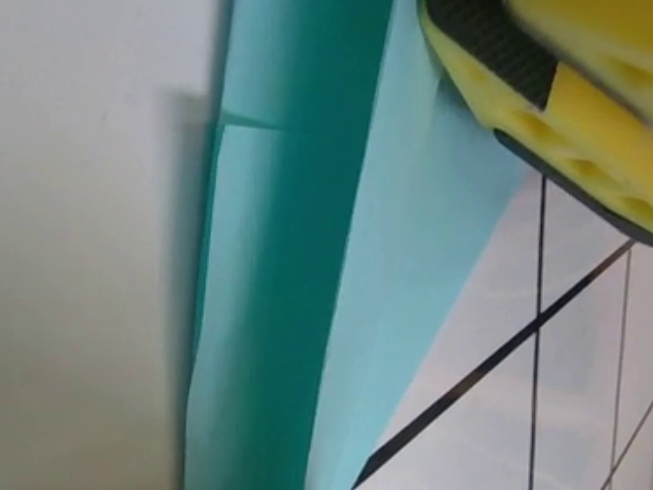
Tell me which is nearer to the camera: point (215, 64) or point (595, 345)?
point (215, 64)

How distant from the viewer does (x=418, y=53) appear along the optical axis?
0.10 m

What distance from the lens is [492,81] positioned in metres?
0.10

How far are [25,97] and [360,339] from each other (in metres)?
0.06

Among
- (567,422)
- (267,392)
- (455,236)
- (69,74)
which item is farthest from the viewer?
(567,422)

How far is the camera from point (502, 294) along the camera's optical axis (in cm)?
16.6

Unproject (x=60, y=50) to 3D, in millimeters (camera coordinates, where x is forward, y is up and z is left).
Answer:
(67, 19, 25)

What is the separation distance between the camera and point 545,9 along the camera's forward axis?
0.214 feet

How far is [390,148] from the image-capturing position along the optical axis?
9.7cm

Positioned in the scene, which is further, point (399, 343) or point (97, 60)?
point (399, 343)

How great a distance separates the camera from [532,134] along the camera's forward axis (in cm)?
11.0

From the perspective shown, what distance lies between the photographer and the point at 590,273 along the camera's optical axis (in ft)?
0.75

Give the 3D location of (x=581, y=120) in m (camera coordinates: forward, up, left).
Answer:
(0.095, 0.016, -0.034)

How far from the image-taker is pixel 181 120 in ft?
0.26

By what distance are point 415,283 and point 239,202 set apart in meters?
0.05

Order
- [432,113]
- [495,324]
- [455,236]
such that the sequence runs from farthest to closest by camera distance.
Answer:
[495,324] > [455,236] > [432,113]

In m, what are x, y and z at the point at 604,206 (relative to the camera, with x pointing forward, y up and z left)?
(0.123, 0.006, -0.048)

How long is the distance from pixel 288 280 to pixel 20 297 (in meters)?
0.04

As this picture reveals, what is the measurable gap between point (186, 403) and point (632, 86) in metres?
0.06

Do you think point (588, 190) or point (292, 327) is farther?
point (588, 190)

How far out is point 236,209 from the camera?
84mm
